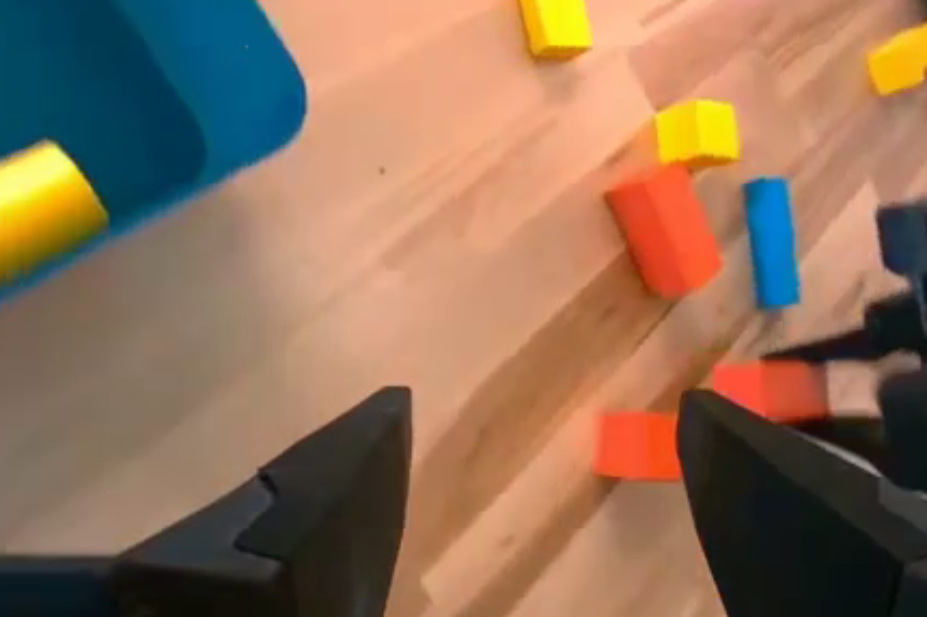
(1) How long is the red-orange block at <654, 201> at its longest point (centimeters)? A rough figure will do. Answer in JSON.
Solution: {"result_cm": 6}
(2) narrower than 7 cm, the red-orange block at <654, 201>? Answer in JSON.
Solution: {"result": true}
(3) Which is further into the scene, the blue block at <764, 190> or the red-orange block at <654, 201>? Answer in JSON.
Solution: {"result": "blue block"}
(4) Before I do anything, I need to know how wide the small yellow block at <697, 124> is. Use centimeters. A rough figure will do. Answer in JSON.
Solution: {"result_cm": 4}
